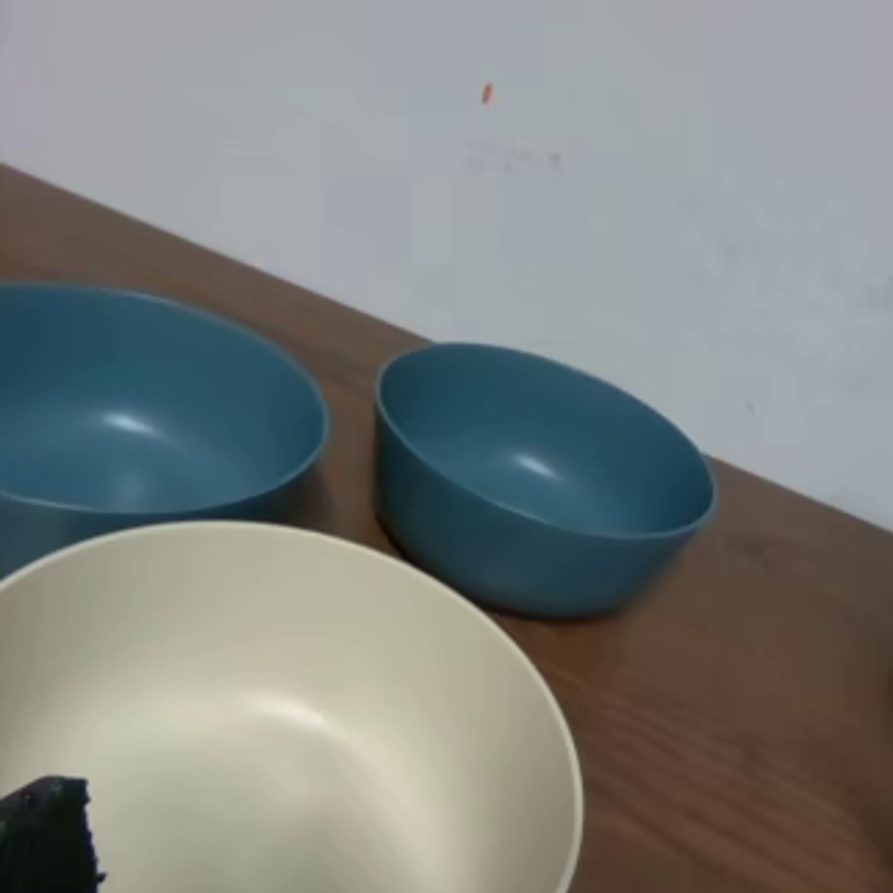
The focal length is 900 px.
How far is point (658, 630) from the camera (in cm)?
43.3
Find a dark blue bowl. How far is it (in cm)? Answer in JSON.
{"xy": [544, 486], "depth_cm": 50.1}
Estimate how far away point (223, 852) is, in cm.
26.3
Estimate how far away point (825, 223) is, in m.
0.545
